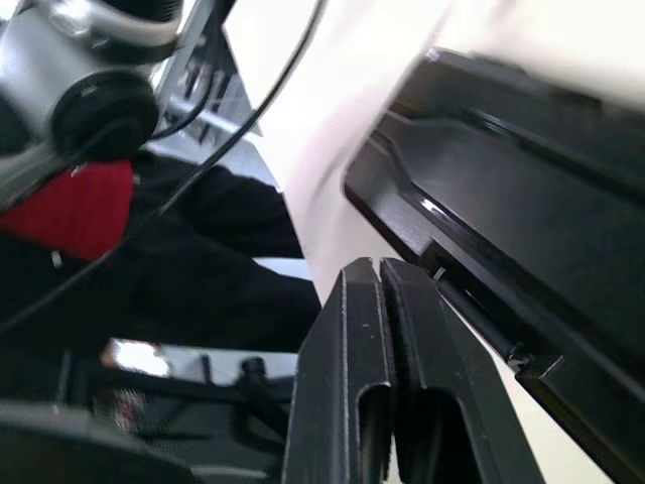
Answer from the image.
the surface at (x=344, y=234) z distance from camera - 24cm
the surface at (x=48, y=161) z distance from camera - 23cm
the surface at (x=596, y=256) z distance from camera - 10cm
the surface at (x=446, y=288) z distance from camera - 13cm
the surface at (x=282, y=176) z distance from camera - 31cm
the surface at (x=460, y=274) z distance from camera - 13cm
